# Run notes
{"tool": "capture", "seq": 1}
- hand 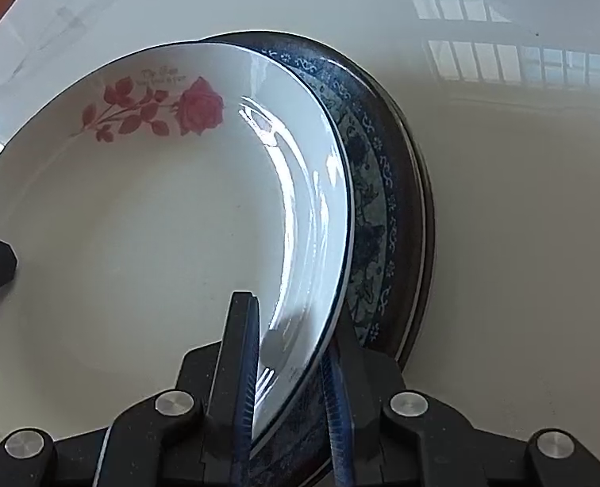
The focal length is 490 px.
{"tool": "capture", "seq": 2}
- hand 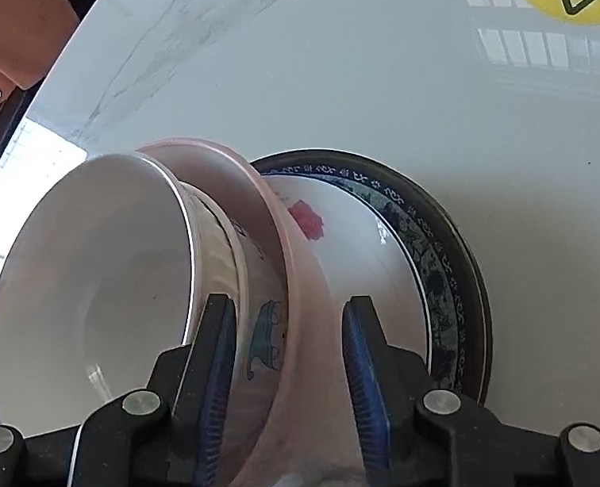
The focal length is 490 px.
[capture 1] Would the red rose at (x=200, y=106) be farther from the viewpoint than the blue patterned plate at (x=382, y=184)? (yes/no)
Yes
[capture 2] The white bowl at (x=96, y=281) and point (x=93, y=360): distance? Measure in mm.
30 mm
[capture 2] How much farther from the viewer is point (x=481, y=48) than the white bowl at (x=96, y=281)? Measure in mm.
62 mm
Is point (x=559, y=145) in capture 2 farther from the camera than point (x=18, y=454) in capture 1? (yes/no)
Yes
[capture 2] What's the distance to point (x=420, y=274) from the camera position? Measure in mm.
181 mm
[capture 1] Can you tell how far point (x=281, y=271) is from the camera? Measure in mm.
143 mm
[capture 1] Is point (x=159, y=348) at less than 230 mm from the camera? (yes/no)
Yes
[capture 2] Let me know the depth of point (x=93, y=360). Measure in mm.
168 mm
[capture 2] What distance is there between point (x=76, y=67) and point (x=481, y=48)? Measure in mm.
467 mm
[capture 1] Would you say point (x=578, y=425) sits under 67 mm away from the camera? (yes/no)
No
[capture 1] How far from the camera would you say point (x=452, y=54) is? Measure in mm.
174 mm
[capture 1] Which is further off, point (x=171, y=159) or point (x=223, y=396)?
Point (x=171, y=159)
